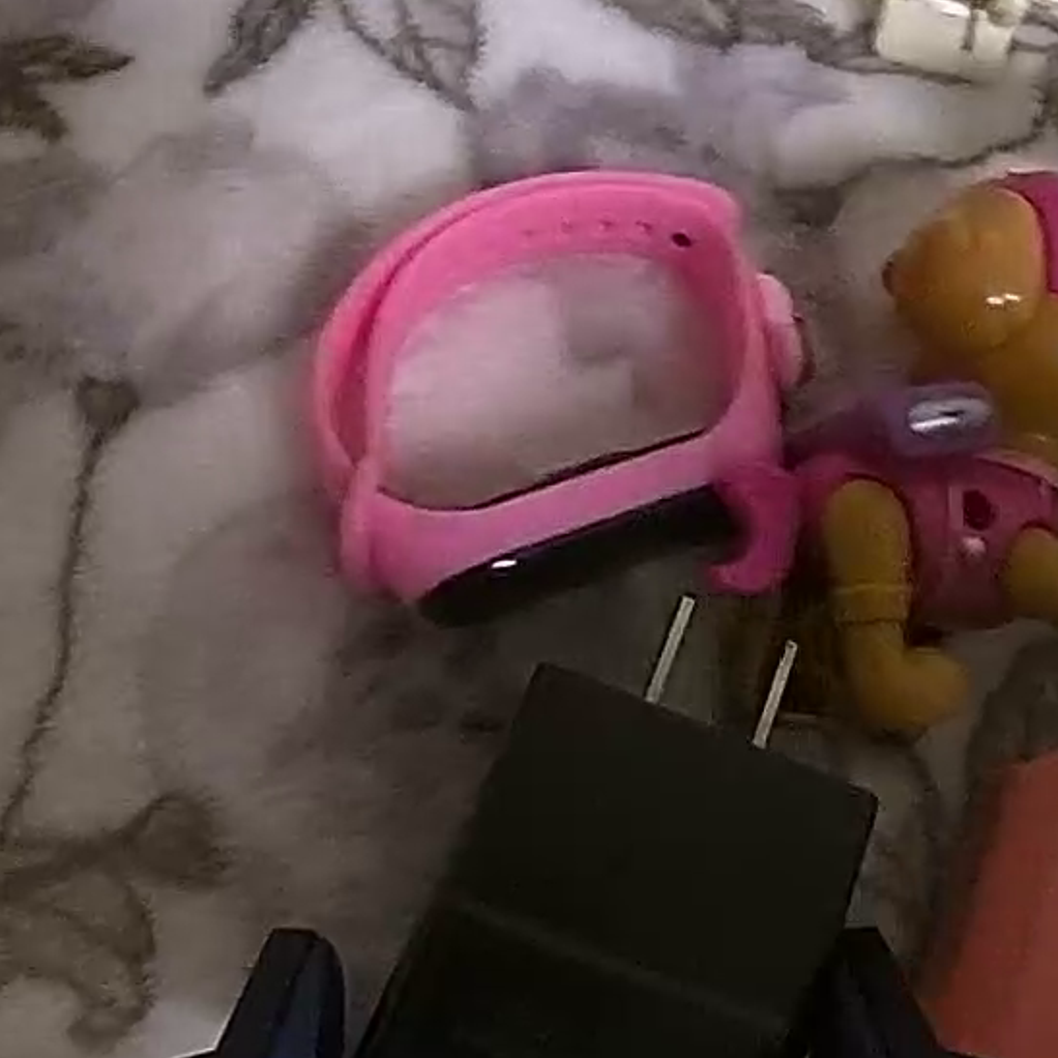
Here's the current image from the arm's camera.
Operator: Check whether the width of the pink watch is under 100 millimetres. (yes/no)
Robot: Yes
